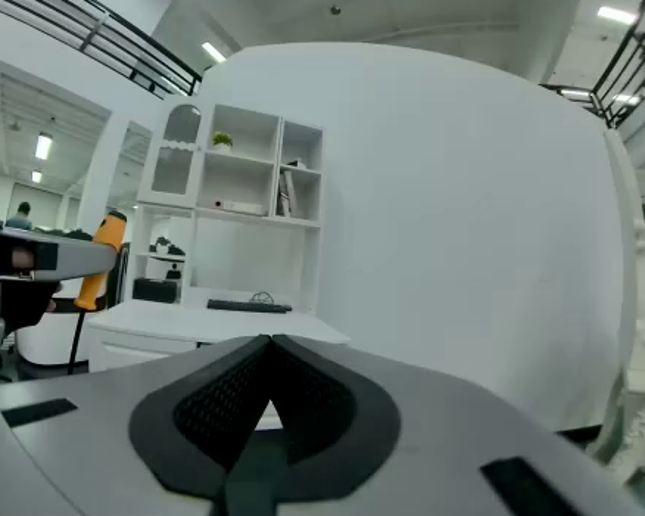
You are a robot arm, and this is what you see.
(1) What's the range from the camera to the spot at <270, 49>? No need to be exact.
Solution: Approximately 1.7 metres.
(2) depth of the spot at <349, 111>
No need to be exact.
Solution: 1.4 metres or so.
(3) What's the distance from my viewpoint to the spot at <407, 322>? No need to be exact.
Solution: Maybe 1.3 metres.
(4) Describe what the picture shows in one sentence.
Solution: A wide-angle view past a grey and black gripper shows a white desk with a shelved hutch against a white wall, with an orange-handled screwdriver held in another grey device on the left.
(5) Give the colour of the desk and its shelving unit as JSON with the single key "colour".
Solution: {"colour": "white"}
